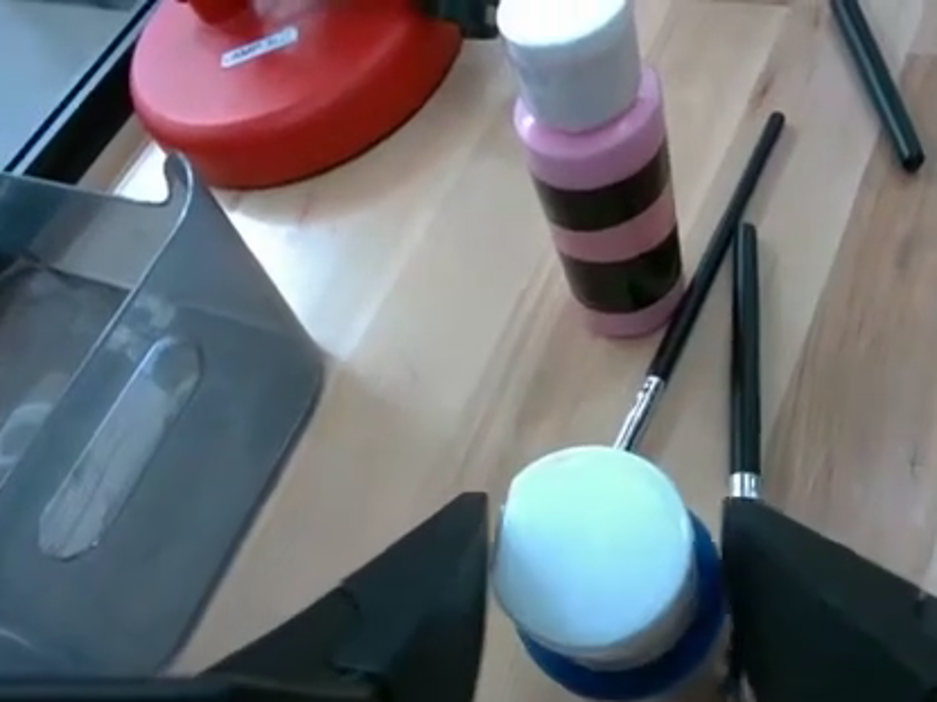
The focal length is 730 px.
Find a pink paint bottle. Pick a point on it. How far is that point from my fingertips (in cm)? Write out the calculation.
Where the fingertips would meet: at (603, 540), depth ≈ 11.0 cm
Pink paint bottle: at (588, 104), depth ≈ 15.4 cm
Ahead = object depth - fingertip depth = 15.4 - 11.0 = 4.4 cm
Right of the fingertips ≈ 0.1 cm
Down from the fingertips ≈ -8.4 cm
Straight-line distance = √(ahead² + right² + down²) = √(4.4² + 0.1² + (-8.4)²) = 9.5 cm
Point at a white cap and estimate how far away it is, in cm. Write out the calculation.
Position in the image: (572, 53)
Edge pixels: (513, 66), (640, 66)
Size in pixels = 640 - 513 = 127 px
Real size ≈ 2.7 cm
Depth = focal length × real size / size in pixels = 730 × 2.7 / 127 = 15.5 cm
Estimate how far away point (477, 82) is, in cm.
29.1
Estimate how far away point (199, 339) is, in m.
0.19
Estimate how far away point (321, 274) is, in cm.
26.5
